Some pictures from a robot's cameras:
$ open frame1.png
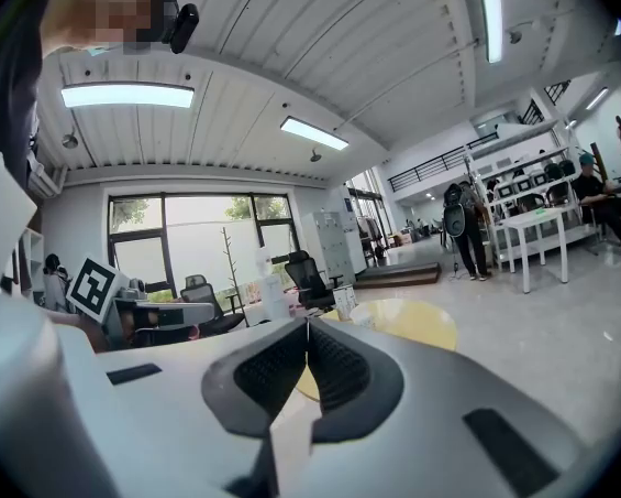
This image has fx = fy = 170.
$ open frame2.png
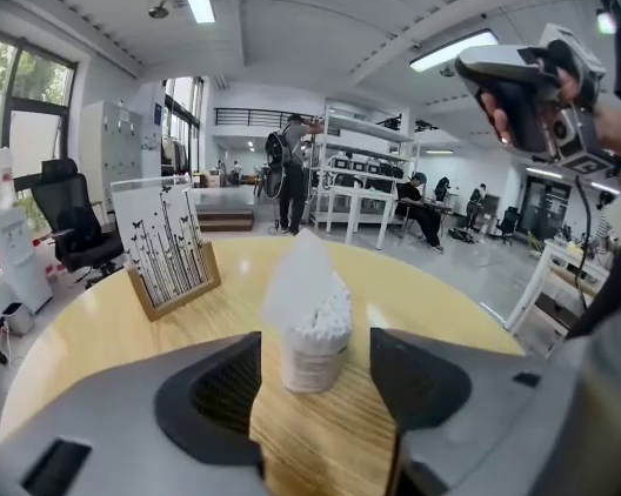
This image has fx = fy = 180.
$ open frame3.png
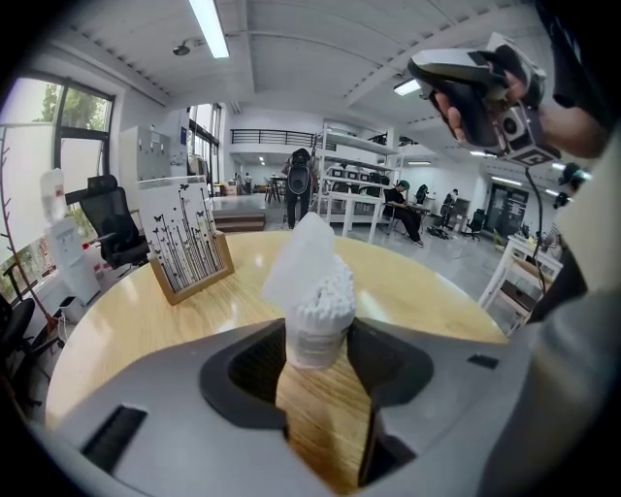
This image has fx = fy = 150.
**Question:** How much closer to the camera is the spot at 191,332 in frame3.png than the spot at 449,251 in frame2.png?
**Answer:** 253cm

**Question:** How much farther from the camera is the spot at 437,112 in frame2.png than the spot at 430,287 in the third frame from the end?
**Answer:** 48cm

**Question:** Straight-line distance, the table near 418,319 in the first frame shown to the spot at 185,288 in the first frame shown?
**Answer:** approximately 262cm

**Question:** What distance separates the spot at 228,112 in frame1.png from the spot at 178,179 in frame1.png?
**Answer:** approximately 144cm

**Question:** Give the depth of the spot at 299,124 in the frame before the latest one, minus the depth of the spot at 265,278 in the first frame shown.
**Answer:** -47cm

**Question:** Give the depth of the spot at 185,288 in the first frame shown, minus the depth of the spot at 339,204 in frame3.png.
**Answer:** -195cm

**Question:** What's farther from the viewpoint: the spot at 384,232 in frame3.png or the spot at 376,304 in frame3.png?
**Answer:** the spot at 384,232 in frame3.png

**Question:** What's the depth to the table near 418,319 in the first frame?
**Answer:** approximately 53cm

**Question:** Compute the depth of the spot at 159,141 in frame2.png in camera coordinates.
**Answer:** approximately 265cm

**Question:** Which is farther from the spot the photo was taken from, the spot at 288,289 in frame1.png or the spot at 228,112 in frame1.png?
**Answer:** the spot at 288,289 in frame1.png

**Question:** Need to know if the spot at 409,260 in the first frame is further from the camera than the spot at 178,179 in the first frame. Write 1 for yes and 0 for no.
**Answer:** 1

